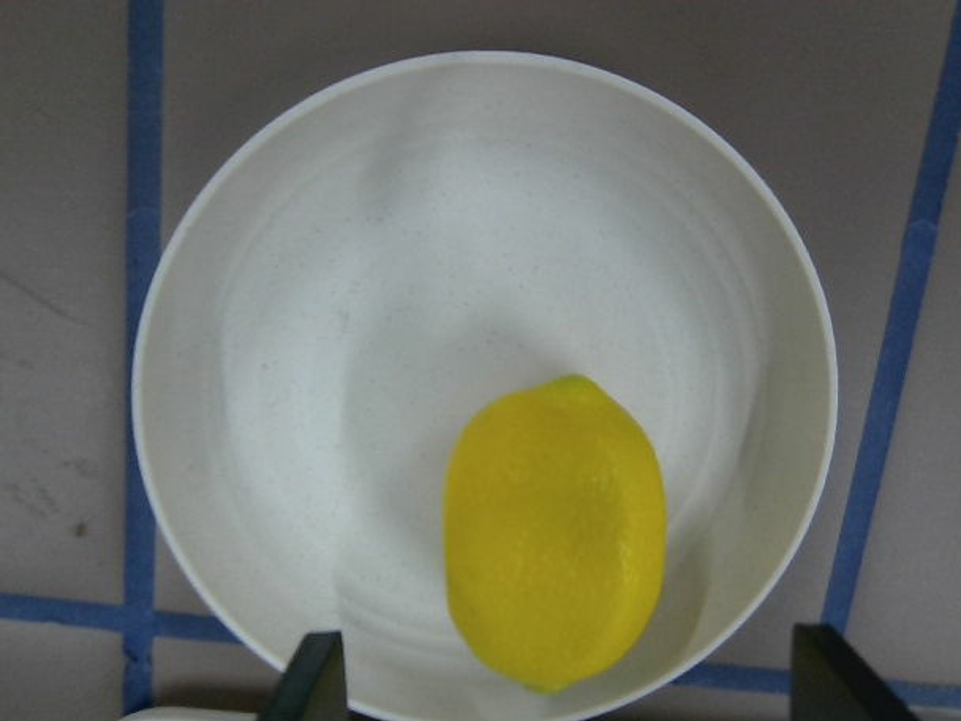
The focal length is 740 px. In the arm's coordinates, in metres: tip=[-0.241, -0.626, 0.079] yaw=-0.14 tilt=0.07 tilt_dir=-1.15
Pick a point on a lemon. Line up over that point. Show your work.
Lemon: at (552, 530)
Spot straight below the gripper: (553, 596)
Offset right in the picture: about 0.000 m
Offset up in the picture: about 0.016 m
Picture right, in the arm's axes = (cos(yaw), sin(yaw)) = (cos(-0.14), sin(-0.14)) = (0.990, -0.140)
Picture up, in the arm's axes = (-sin(yaw), cos(yaw)) = (0.140, 0.990)
Move = offset right * picture right + offset up * picture up = 0.000 * (0.990, -0.140) + 0.016 * (0.140, 0.990) = (0.002, 0.016) m
New position = tip + move = (-0.241, -0.626) + (0.002, 0.016) = (-0.239, -0.610) m
Distance to move = sqrt(0.002^2 + 0.016^2) = 0.016 m
Lined up before moving (within 0.02 m)? 0.016 < 0.02, so yes
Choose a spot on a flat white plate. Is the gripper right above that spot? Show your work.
Flat white plate: at (316, 315)
Spot straight below the gripper: (553, 596)
Offset right in the picture: about -0.066 m
Offset up in the picture: about 0.067 m
Picture right, in the arm's axes = (cos(yaw), sin(yaw)) = (cos(-0.14), sin(-0.14)) = (0.990, -0.140)
Picture up, in the arm's axes = (-sin(yaw), cos(yaw)) = (0.140, 0.990)
Move = offset right * picture right + offset up * picture up = -0.066 * (0.990, -0.140) + 0.067 * (0.140, 0.990) = (-0.056, 0.076) m
New position = tip + move = (-0.241, -0.626) + (-0.056, 0.076) = (-0.297, -0.550) m
Distance to move = sqrt((-0.056)^2 + 0.076^2) = 0.094 m
Lined up (within 0.02 m)? 0.094 >= 0.02, so no
